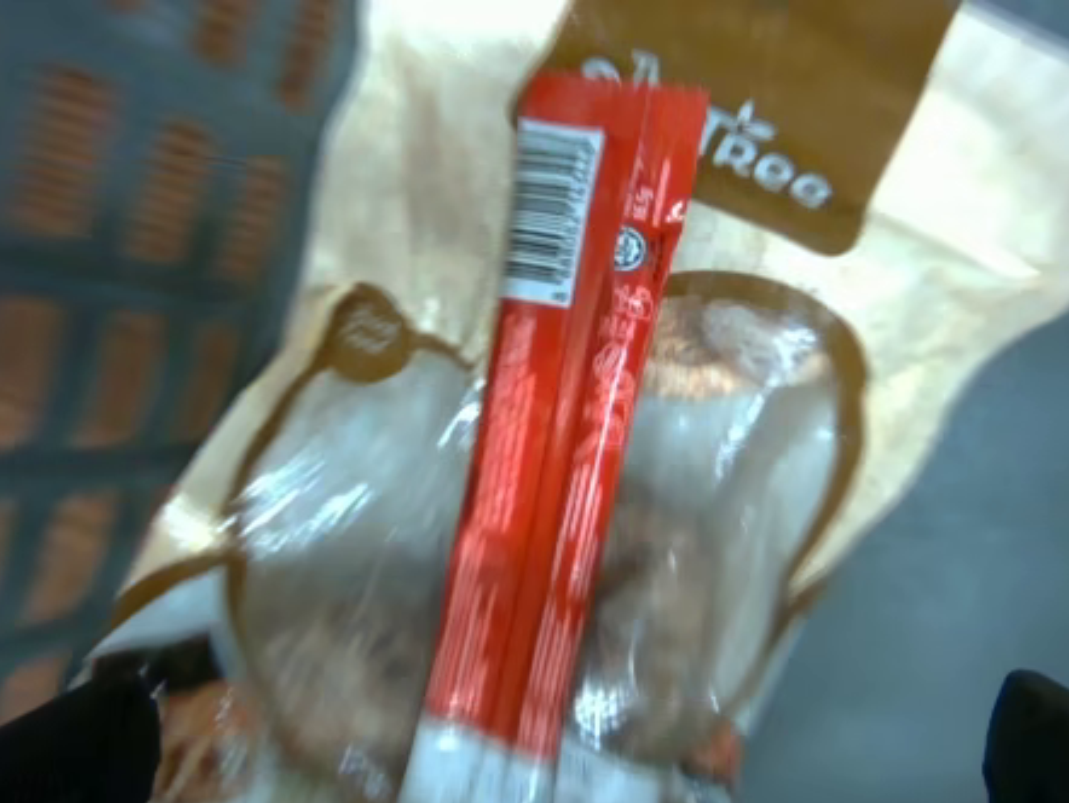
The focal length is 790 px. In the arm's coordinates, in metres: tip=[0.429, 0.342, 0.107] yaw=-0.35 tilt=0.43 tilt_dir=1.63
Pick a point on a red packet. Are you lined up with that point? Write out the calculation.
Red packet: pixel (608, 134)
Spot straight below the gripper: (606, 597)
Gap right in the image ≈ 0.000 m
Gap up in the image ≈ 0.085 m
Image right, in the arm's axes = (cos(yaw), sin(yaw)) = (cos(-0.35), sin(-0.35)) = (0.939, -0.343)
Image up, in the arm's axes = (-sin(yaw), cos(yaw)) = (0.343, 0.939)
Move = gap right × image right + gap up × image up = 0.000 × (0.939, -0.343) + 0.085 × (0.343, 0.939) = (0.029, 0.080) m
Goal = tip + move = (0.429, 0.342) + (0.029, 0.080) = (0.458, 0.422) m
Distance to move = √(0.029² + 0.080²) = 0.085 m
Lined up (within 0.02 m)? 0.085 ≥ 0.02, so no
